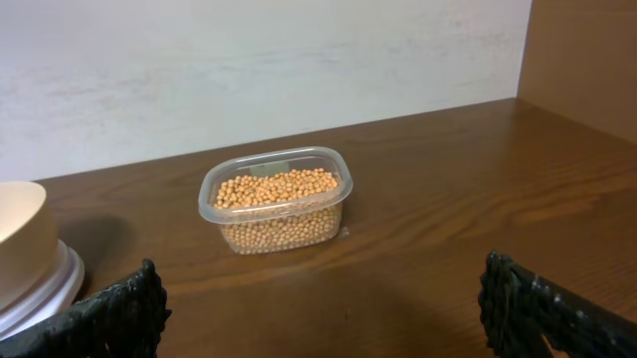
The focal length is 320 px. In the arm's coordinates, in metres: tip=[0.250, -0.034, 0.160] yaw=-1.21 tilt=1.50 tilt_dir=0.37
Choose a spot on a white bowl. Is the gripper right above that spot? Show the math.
White bowl: pixel (27, 225)
Going straight down, the gripper lands: below the picture
Offset right in the picture ≈ -0.253 m
Offset up in the picture ≈ 0.149 m
Picture right, in the arm's axes = (cos(yaw), sin(yaw)) = (cos(-1.21), sin(-1.21)) = (0.353, -0.936)
Picture up, in the arm's axes = (-sin(yaw), cos(yaw)) = (0.936, 0.353)
Move = offset right × picture right + offset up × picture up = -0.253 × (0.353, -0.936) + 0.149 × (0.936, 0.353) = (0.050, 0.289) m
Target = tip + move = (0.250, -0.034) + (0.050, 0.289) = (0.300, 0.255) m
Length of the move = √(0.050² + 0.289²) = 0.293 m
Lined up (within 0.02 m)? 0.293 ≥ 0.02, so no
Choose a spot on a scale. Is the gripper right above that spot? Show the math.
Scale: pixel (47, 298)
Going straight down, the gripper lands: below the picture
Offset right in the picture ≈ -0.262 m
Offset up in the picture ≈ 0.134 m
Picture right, in the arm's axes = (cos(yaw), sin(yaw)) = (cos(-1.21), sin(-1.21)) = (0.353, -0.936)
Picture up, in the arm's axes = (-sin(yaw), cos(yaw)) = (0.936, 0.353)
Move = offset right × picture right + offset up × picture up = -0.262 × (0.353, -0.936) + 0.134 × (0.936, 0.353) = (0.033, 0.293) m
Target = tip + move = (0.250, -0.034) + (0.033, 0.293) = (0.283, 0.259) m
Length of the move = √(0.033² + 0.293²) = 0.295 m
Lined up (within 0.02 m)? 0.295 ≥ 0.02, so no
